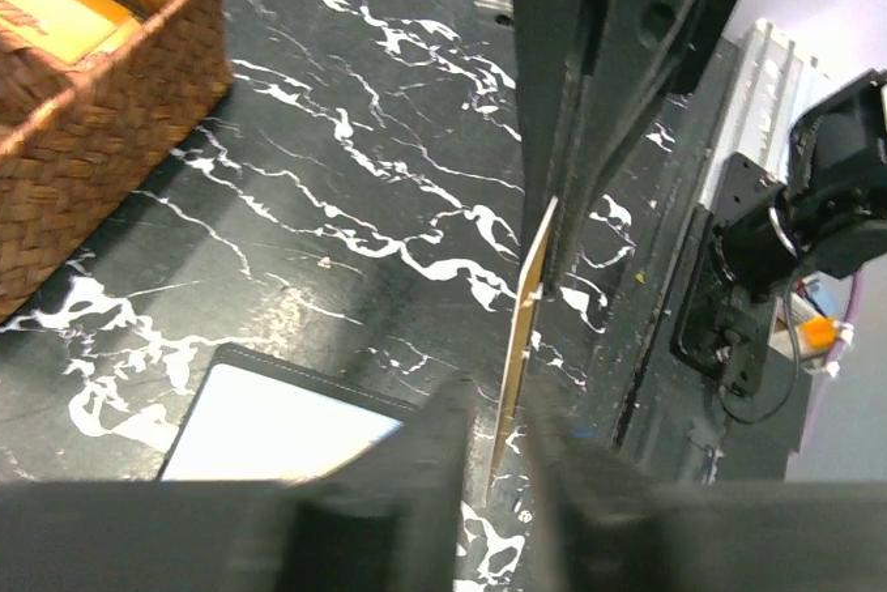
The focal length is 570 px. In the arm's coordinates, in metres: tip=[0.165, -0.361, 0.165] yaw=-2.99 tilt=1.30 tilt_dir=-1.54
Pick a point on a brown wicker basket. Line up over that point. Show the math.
Brown wicker basket: pixel (81, 123)
Spot straight below the gripper: (382, 464)
Gap right in the picture ≈ -0.138 m
Gap up in the picture ≈ 0.109 m
Picture right, in the arm's axes = (cos(yaw), sin(yaw)) = (cos(-2.99), sin(-2.99)) = (-0.989, -0.151)
Picture up, in the arm's axes = (-sin(yaw), cos(yaw)) = (0.151, -0.989)
Move = gap right × picture right + gap up × picture up = -0.138 × (-0.989, -0.151) + 0.109 × (0.151, -0.989) = (0.153, -0.087) m
Target = tip + move = (0.165, -0.361) + (0.153, -0.087) = (0.318, -0.448) m
Distance to move = √(0.153² + (-0.087)²) = 0.176 m
Lined up to begin with (within 0.02 m)? 0.176 ≥ 0.02, so no
